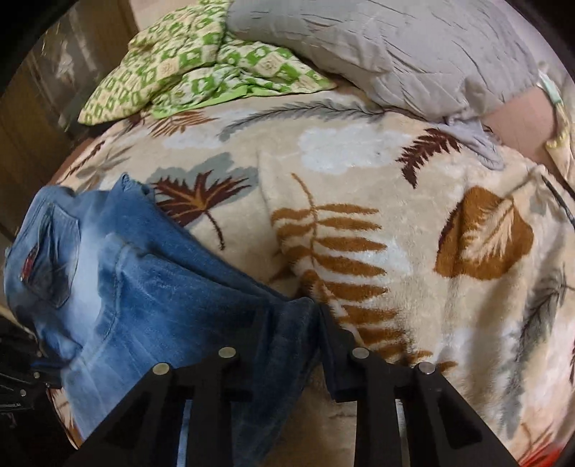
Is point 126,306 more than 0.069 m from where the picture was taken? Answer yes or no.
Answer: Yes.
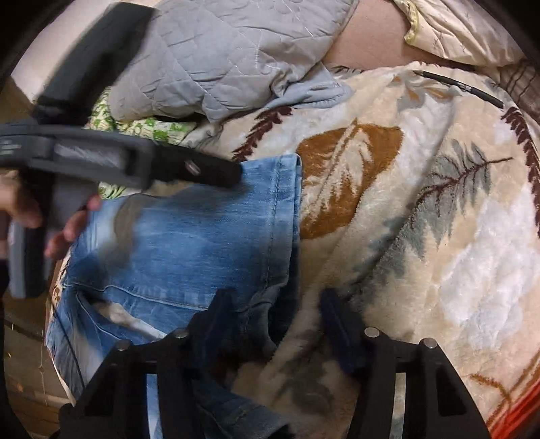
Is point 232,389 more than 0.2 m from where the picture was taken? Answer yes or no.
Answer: No.
